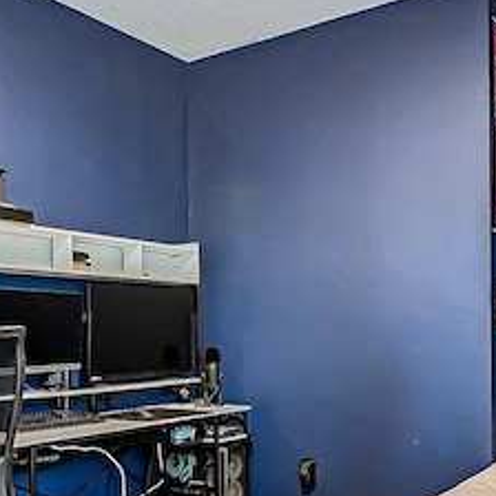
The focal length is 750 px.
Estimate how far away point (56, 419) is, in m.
3.26
